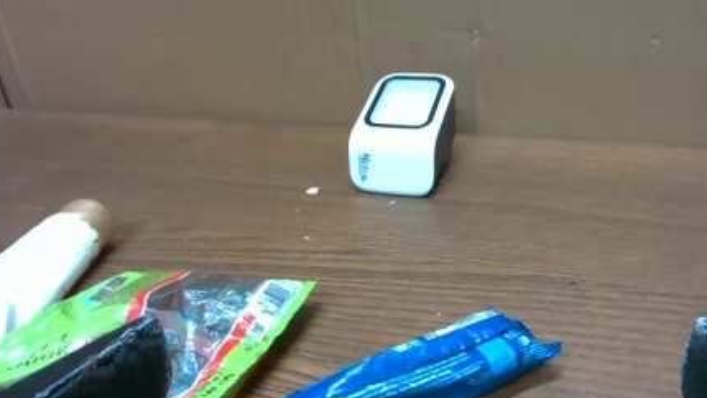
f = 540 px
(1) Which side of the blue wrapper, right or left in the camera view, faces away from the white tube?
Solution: Right.
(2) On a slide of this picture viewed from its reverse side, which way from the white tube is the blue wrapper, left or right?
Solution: Left.
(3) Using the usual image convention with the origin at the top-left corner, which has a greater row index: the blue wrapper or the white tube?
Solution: The blue wrapper.
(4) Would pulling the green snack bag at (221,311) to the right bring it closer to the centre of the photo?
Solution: Yes.
